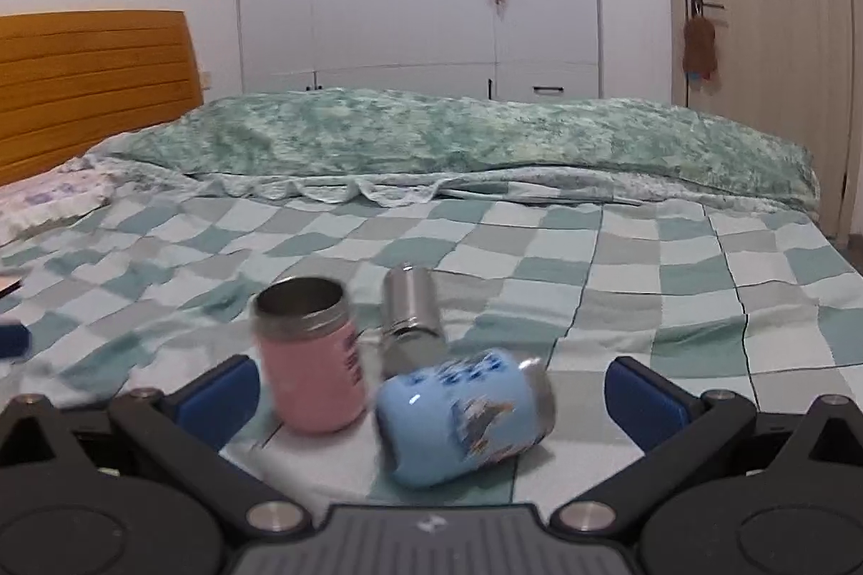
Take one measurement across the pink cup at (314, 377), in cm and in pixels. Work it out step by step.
Physical size: about 12.8 cm
Edge pixels: (293, 278), (327, 432)
Size in the image = sqrt((327 - 293)^2 + (432 - 278)^2) = 158 px
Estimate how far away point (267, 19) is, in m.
2.364
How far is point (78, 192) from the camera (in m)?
1.070
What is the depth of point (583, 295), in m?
0.627
